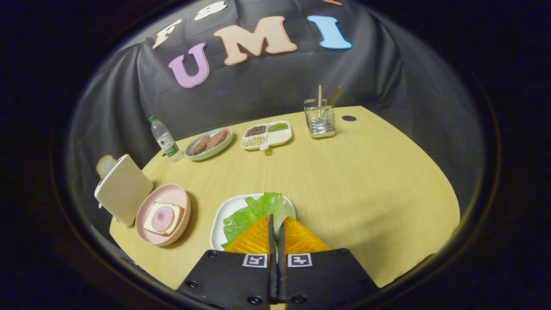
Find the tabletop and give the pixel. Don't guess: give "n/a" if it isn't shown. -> 366,185
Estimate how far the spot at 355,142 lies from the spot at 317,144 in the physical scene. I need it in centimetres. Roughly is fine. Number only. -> 11
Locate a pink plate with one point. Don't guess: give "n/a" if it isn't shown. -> 174,193
